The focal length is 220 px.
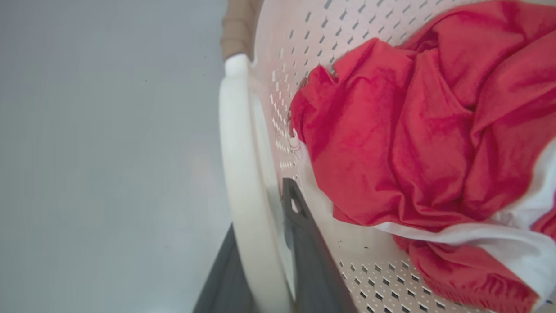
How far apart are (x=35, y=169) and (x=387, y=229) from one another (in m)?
0.34

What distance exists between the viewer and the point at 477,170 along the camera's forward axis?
143mm

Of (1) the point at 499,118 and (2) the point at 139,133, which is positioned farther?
(2) the point at 139,133

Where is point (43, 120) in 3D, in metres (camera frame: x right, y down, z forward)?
(-0.243, -0.038, 0.216)

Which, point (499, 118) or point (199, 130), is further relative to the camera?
point (199, 130)

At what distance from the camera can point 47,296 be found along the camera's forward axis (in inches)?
8.88

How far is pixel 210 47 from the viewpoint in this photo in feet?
0.67

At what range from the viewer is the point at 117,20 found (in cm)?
21.5

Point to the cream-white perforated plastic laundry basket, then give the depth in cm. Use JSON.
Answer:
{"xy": [296, 42], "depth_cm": 13.0}

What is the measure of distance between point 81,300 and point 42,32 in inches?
12.75

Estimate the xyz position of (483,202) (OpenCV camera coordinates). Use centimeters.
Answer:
(13.7, 3.1, 14.3)

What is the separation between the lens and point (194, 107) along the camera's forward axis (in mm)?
208

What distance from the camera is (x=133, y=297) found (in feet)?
0.74

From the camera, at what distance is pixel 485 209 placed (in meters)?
0.14

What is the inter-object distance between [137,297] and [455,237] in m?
0.29

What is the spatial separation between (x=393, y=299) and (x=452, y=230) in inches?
2.56

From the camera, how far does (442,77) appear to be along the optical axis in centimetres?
15.1
